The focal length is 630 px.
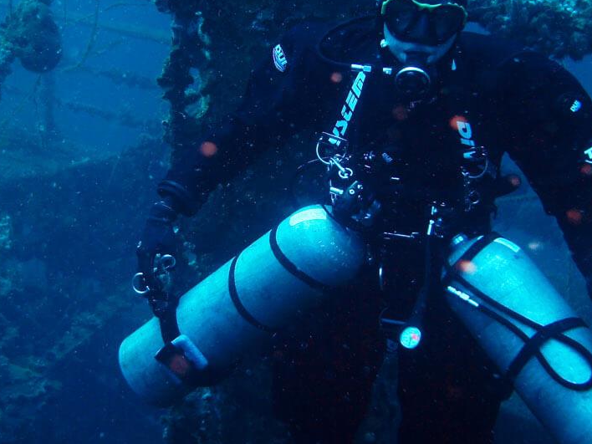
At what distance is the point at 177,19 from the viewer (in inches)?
158

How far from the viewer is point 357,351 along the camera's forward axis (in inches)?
132

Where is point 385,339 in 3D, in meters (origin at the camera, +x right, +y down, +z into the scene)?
(0.37, 0.52, 3.23)

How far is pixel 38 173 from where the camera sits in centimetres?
969

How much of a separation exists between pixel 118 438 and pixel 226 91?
5.87 metres

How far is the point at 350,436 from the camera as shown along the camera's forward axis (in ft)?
11.6

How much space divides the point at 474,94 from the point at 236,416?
2.20 meters

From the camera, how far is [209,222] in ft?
13.7

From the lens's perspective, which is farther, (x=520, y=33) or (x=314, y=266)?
(x=520, y=33)

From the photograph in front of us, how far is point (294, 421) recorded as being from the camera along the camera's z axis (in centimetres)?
347

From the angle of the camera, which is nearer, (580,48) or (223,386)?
(223,386)

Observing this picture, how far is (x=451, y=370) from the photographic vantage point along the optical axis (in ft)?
10.9

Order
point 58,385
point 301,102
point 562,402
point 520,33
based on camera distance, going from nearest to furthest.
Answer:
1. point 562,402
2. point 301,102
3. point 520,33
4. point 58,385

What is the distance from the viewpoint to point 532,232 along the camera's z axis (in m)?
13.7

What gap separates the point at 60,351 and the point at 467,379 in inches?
252

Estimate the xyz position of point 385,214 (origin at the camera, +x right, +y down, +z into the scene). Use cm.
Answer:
(38, -6, 319)

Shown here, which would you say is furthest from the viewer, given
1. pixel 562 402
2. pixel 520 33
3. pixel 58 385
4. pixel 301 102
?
pixel 58 385

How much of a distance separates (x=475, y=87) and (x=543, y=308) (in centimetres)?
106

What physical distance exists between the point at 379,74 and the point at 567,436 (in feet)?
5.58

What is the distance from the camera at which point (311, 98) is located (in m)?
3.51

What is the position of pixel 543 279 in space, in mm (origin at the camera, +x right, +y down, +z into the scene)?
(1056, 227, 3277)

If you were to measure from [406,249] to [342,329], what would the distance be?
514 millimetres

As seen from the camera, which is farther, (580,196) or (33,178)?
(33,178)
